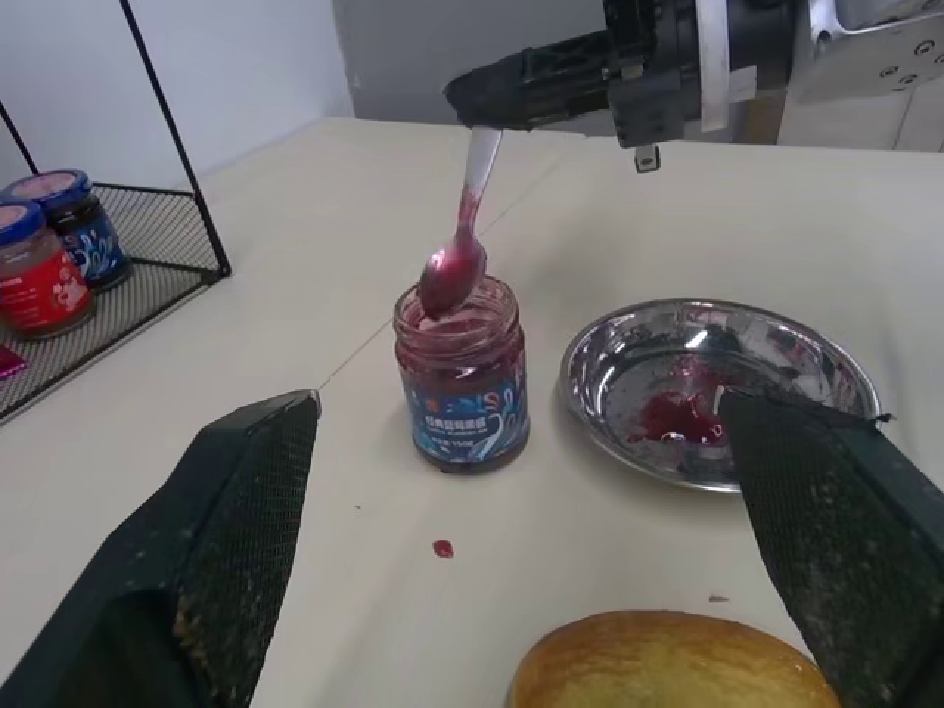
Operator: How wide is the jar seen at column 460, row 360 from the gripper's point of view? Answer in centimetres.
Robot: 5.2 centimetres.
